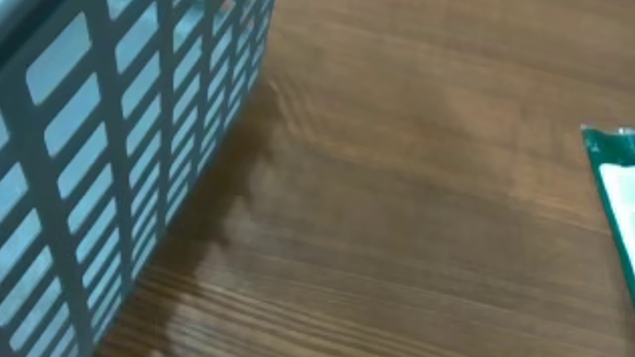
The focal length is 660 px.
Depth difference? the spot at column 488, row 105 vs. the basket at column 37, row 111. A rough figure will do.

Around 33cm deeper.

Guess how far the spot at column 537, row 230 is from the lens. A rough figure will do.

It's 44cm away.

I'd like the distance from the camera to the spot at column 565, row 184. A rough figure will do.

Close to 47cm.

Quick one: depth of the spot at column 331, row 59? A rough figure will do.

Approximately 52cm.

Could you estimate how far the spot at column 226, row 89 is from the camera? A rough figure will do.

It's about 37cm away.

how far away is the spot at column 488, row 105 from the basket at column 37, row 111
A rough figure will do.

I'd say 39cm.

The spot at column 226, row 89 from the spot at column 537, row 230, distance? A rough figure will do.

Best guess: 23cm.

